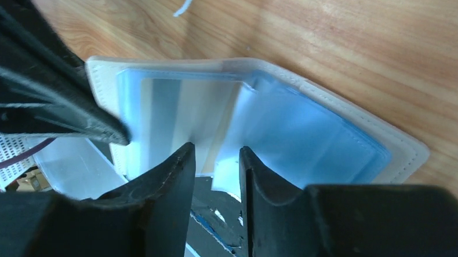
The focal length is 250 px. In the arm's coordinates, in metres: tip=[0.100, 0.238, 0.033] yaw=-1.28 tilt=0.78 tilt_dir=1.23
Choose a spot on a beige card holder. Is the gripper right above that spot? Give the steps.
Beige card holder: at (409, 150)
Where the gripper would land: (222, 144)
Gap right in the picture ≈ 0.088 m
Gap up in the picture ≈ 0.024 m (measured parallel to the ground, though from here the point appears below the landing spot)
Picture right, in the arm's axes = (cos(yaw), sin(yaw)) = (cos(-1.28), sin(-1.28)) = (0.287, -0.958)
Picture up, in the arm's axes = (-sin(yaw), cos(yaw)) = (0.958, 0.287)
Move = gap right × picture right + gap up × picture up = 0.088 × (0.287, -0.958) + 0.024 × (0.958, 0.287) = (0.048, -0.077) m
Target = tip + move = (0.100, 0.238) + (0.048, -0.077) = (0.148, 0.161) m
Length of the move = √(0.048² + (-0.077)²) = 0.091 m
Lined up (within 0.02 m)? 0.091 ≥ 0.02, so no
